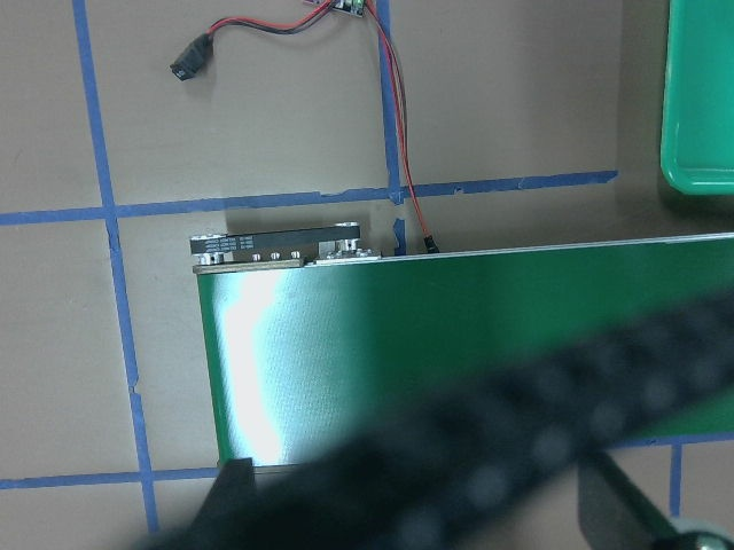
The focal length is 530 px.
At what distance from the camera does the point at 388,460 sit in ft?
0.42

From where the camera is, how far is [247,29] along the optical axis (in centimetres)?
42.2

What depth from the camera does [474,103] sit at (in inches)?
16.99

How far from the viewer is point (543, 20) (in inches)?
16.62

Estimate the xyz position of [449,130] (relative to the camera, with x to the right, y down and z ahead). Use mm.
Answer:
(64, -120, 435)

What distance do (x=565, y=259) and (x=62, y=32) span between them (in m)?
0.43

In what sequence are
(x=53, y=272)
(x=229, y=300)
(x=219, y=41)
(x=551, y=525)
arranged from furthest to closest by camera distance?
(x=551, y=525) > (x=53, y=272) > (x=219, y=41) > (x=229, y=300)

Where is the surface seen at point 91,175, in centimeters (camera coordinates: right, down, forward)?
(-23.0, -8.4, 43.9)

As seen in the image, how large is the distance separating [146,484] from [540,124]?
0.47 m

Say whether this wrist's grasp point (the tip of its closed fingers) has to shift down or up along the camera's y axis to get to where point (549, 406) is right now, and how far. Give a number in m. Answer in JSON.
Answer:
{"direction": "up", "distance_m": 0.020}

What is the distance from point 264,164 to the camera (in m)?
0.44

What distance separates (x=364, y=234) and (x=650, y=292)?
0.22 m

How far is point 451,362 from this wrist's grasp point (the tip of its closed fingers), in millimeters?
238

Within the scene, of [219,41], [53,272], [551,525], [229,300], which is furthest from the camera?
[551,525]

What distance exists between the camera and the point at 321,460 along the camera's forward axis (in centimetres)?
13.3

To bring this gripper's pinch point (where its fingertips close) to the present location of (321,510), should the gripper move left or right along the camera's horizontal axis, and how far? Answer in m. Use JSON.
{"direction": "left", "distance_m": 0.023}

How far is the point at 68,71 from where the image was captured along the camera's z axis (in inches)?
16.78

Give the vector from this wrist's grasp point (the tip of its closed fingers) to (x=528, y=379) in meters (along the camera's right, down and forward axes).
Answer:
(0.036, -0.026, 0.001)

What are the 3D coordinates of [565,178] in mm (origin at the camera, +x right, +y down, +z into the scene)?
(162, -82, 441)

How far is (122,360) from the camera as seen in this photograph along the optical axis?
46.3 centimetres

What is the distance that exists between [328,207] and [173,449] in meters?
0.26

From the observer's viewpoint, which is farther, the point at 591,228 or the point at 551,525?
the point at 551,525

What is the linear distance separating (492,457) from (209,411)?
1.247 ft

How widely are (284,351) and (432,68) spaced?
25.2cm

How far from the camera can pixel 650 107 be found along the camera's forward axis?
1.419 ft
